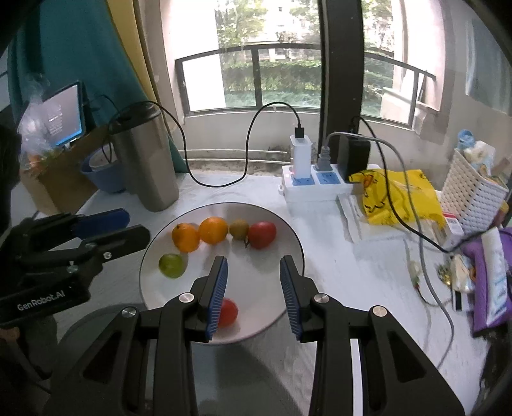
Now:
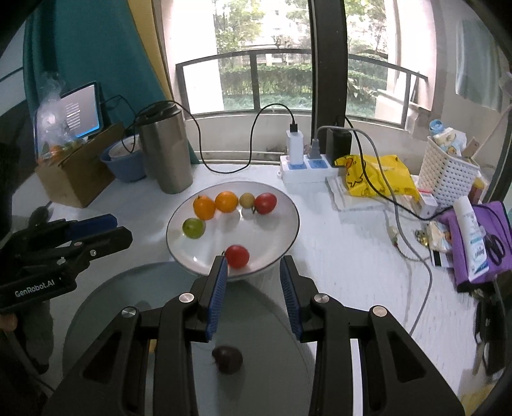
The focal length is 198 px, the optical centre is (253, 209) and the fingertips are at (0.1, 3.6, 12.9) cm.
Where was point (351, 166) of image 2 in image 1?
[370, 186]
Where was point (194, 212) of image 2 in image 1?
[173, 243]
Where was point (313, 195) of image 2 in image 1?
[321, 218]
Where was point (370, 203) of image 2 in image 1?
[390, 233]
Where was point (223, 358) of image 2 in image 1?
out of view
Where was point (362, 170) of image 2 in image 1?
[385, 194]
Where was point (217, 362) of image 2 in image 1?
out of view
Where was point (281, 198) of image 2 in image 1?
[281, 228]
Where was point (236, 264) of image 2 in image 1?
[223, 321]
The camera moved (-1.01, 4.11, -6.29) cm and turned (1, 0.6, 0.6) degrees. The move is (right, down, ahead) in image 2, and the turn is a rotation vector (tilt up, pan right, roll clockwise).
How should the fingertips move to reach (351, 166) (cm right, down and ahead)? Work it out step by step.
In image 1: (370, 186)
Lens distortion: too large to triangulate
Depth ≈ 28.6 cm
Right of the camera ≈ 15.8 cm
Down from the camera ≈ -6.8 cm
From the fingertips = (right, down, depth) - fingertips = (15.8, -6.8, 28.6) - (0.1, 3.6, 12.9) = (15.7, -10.4, 15.7) cm
Between the fingers? no
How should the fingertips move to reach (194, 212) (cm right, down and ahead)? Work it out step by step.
In image 1: (173, 243)
Lens distortion: small
With the camera's turn undone = (173, 243) rotated by (-1, -0.6, -0.6) degrees = (171, 248)
Disparity in y = 248 - 212 = 36 px
Pixels from centre = 248 - 209 = 39 px
Depth = (focal length * move down - pixels from centre * move ahead) / disparity = (198 * 4.11 - 39 * (-6.29)) / 36 = (813.78 - (-245.31)) / 36 = 1059.09 / 36 = 29.4 cm
Right of the camera ≈ -9.0 cm
Down from the camera ≈ 0.5 cm
From the fingertips = (right, down, depth) - fingertips = (-9.0, 0.5, 29.4) - (0.1, 3.6, 12.9) = (-9.1, -3.1, 16.5) cm
Between the fingers? no
